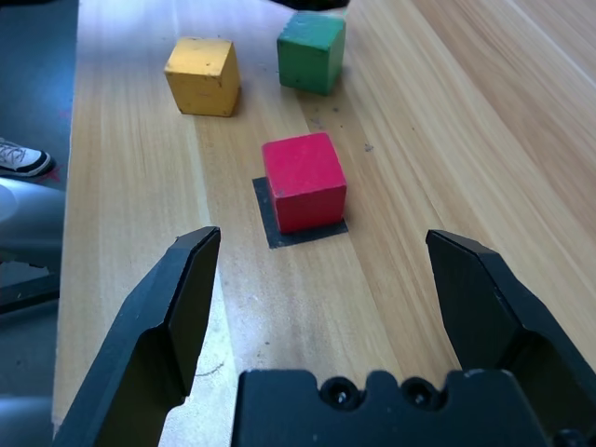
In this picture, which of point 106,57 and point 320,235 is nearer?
point 320,235

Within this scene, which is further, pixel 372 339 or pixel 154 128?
pixel 154 128

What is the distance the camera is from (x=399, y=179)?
0.789 feet

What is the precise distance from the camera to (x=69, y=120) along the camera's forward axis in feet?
4.516

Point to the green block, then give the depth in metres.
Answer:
[311,51], 0.253 metres

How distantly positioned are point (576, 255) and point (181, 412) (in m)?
0.231

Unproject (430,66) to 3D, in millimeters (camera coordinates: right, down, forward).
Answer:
(112, -126, 295)

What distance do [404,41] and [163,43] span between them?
0.210 m

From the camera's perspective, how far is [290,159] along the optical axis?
0.662ft

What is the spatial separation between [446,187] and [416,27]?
0.173 metres

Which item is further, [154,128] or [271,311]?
[154,128]

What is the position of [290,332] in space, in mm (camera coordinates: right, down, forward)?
(-1, 58, 193)

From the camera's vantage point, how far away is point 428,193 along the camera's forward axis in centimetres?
23.4

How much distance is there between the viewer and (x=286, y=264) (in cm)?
21.3

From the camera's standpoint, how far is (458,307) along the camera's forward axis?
0.350 ft

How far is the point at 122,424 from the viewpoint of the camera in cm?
6.5

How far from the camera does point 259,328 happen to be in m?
0.195

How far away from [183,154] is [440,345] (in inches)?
7.91
